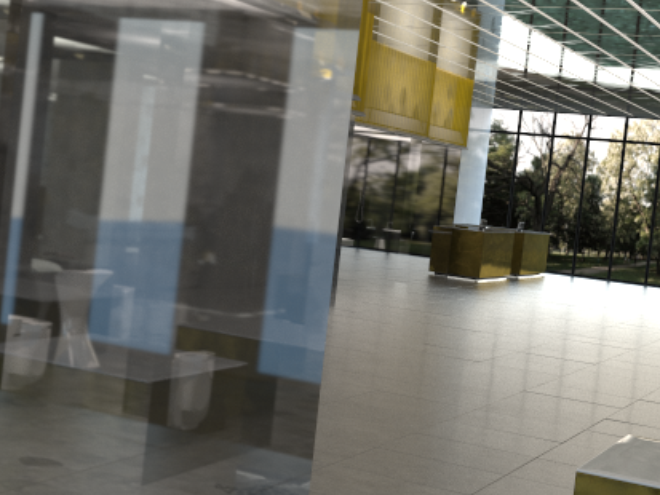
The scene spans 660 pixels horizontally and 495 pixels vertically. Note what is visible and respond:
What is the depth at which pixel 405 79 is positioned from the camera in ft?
117

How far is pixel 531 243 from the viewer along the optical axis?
48831 mm

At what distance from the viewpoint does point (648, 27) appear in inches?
1064

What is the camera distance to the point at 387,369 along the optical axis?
19558mm

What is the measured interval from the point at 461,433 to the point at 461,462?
1.62 meters

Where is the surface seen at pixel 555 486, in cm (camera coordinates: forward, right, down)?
(1307, 188, 210)

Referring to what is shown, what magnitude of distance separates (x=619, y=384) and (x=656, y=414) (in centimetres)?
277

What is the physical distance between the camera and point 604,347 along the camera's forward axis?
26992 mm

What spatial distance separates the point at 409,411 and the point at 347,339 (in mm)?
6554

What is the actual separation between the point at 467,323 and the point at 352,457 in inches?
613

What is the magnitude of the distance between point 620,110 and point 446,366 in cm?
3069

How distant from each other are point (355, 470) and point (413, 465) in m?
0.80

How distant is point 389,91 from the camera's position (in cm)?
3448

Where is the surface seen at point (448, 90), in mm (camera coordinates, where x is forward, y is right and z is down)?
(40163, 3143, -4452)

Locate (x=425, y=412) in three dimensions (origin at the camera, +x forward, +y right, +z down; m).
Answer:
(16.24, 0.99, 1.85)

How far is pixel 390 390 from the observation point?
17604 mm

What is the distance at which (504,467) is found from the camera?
13624 mm

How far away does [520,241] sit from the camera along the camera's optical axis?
47.8 meters
